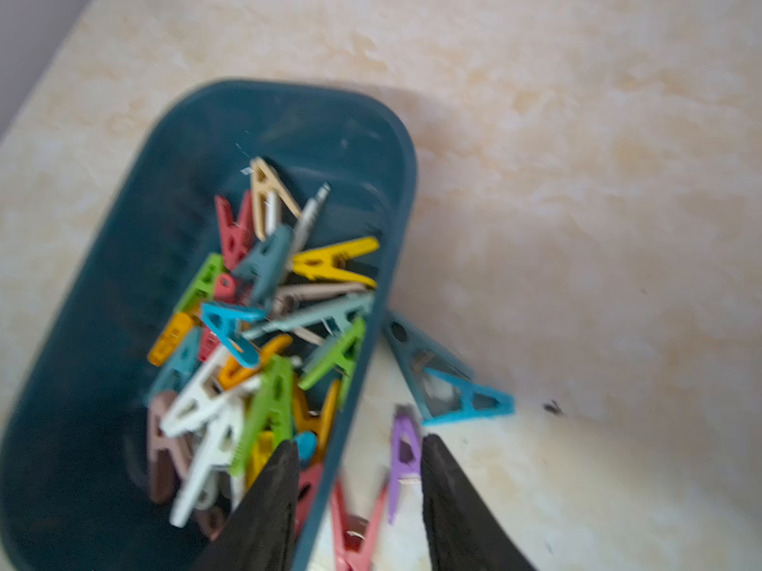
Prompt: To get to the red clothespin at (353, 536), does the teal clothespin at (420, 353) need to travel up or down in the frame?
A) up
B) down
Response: B) down

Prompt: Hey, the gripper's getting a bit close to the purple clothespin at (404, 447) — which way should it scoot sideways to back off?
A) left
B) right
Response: A) left

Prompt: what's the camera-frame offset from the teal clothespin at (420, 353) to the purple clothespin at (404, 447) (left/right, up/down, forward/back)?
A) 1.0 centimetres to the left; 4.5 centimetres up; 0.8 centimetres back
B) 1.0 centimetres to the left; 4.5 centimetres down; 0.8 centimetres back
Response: B) 1.0 centimetres to the left; 4.5 centimetres down; 0.8 centimetres back

